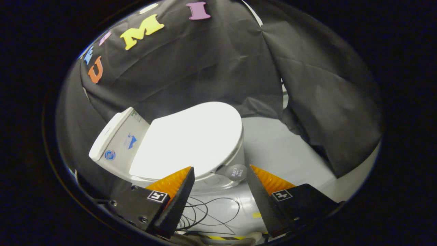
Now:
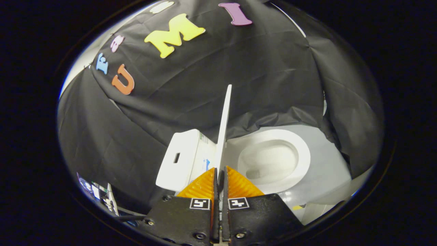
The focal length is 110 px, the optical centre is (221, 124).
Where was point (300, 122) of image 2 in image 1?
[256, 114]
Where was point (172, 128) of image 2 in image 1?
hidden
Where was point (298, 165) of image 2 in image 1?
[213, 140]
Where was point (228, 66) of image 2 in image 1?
[178, 55]
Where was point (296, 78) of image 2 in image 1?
[248, 65]
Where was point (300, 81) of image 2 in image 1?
[253, 67]
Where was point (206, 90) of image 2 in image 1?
[156, 79]
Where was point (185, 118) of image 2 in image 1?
[139, 107]
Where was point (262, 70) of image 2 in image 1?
[211, 59]
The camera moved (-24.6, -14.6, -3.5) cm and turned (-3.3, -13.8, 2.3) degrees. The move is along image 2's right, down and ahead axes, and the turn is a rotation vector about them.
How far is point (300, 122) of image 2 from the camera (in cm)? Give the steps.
In image 1: (256, 114)
Lens distortion: too large to triangulate
Depth ≈ 86.4 cm
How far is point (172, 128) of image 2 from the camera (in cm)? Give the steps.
In image 1: hidden, so can't triangulate
Depth ≈ 116.3 cm
